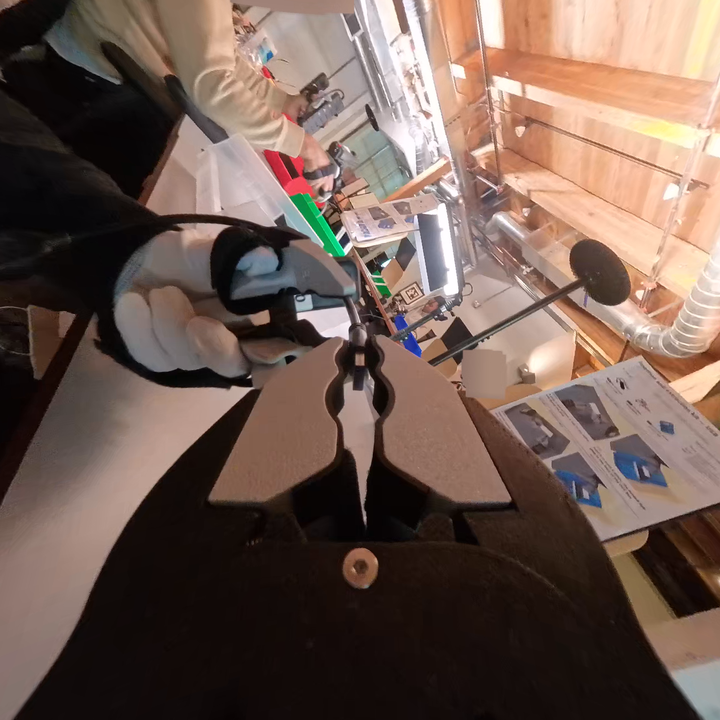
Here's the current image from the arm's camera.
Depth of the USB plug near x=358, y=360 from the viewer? around 0.128 m
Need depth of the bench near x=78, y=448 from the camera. around 0.173 m
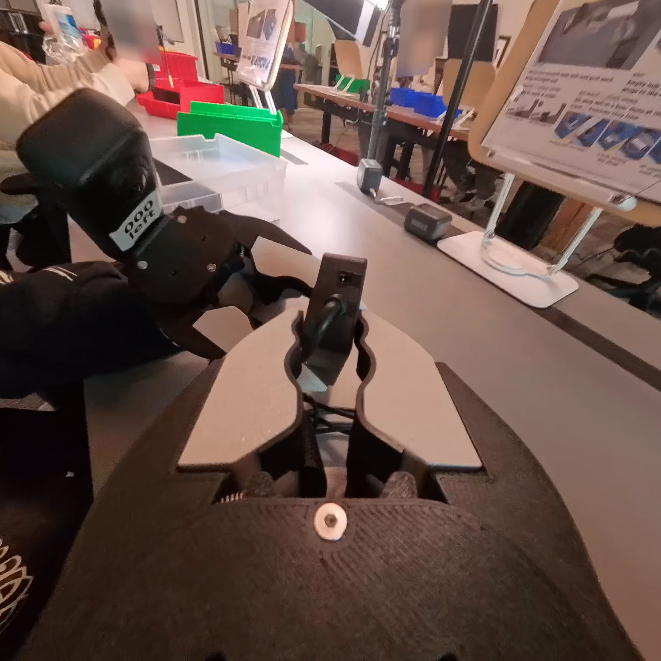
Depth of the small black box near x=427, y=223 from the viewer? around 0.542 m
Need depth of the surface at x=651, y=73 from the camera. around 0.321 m
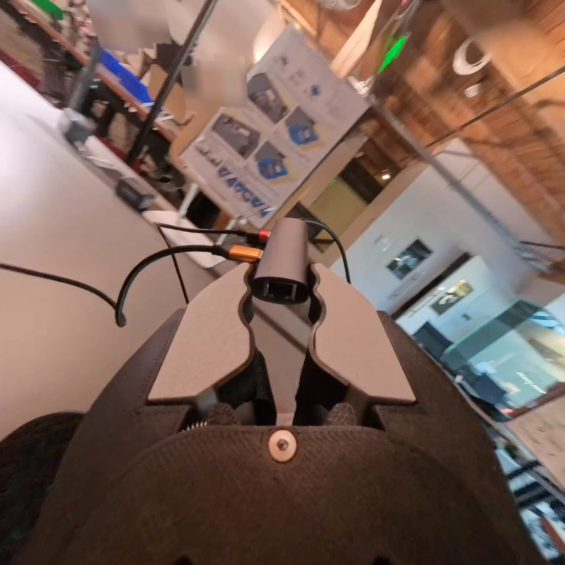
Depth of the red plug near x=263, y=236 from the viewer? around 0.161 m
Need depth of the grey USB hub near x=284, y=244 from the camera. around 0.140 m
